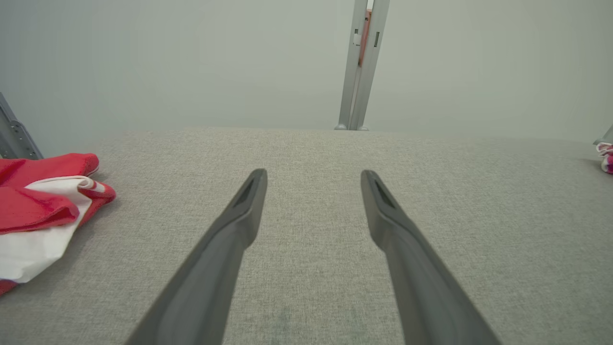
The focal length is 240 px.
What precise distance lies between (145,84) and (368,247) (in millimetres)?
708

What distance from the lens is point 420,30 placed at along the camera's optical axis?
574 mm

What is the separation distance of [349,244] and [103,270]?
7.82 inches

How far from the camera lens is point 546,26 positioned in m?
0.57

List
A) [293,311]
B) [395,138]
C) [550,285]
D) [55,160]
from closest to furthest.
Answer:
1. [293,311]
2. [550,285]
3. [55,160]
4. [395,138]

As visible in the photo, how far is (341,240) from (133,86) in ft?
2.33

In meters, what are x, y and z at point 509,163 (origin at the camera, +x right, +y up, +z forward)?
(0.303, 0.002, 0.341)

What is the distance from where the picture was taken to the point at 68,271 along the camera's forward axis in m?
0.17

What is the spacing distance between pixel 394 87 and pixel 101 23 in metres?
0.76

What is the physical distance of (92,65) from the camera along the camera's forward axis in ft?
1.92

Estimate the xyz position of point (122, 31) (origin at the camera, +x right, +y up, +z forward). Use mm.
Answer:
(-450, 324, 547)

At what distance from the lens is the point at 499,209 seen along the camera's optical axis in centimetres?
25.0

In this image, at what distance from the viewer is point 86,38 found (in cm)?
54.8

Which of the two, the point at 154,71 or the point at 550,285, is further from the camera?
the point at 154,71

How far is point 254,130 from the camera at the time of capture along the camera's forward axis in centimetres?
39.0

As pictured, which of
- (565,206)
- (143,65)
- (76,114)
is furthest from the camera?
(76,114)

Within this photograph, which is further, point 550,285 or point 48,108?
point 48,108

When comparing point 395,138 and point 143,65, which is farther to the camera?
point 143,65

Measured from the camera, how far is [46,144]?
27.65 inches

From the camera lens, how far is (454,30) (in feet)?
1.89

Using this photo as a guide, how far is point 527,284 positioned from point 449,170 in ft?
0.52

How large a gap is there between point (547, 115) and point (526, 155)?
0.57m

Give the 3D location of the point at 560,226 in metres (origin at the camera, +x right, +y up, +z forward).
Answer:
(0.269, -0.066, 0.235)
